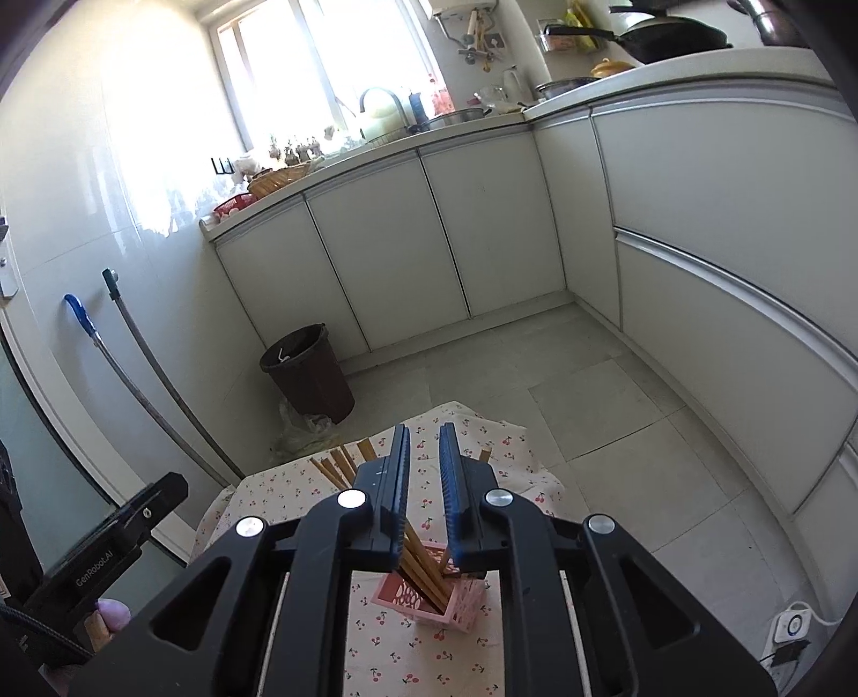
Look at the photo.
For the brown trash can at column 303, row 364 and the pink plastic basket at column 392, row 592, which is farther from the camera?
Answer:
the brown trash can
